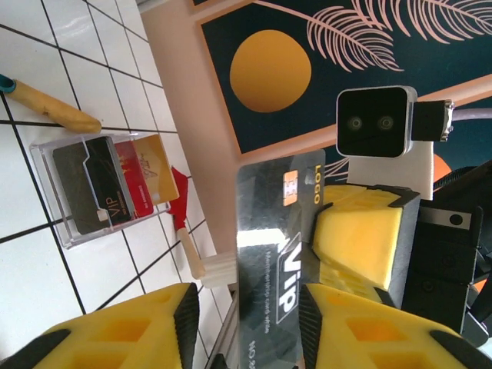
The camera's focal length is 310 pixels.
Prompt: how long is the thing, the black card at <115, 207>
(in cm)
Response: approximately 8.7 cm

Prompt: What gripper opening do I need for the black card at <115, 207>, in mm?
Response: approximately 58 mm

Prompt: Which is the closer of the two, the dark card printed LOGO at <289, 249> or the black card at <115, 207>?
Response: the dark card printed LOGO

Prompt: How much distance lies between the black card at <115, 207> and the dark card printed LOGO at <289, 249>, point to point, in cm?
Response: approximately 25.5 cm

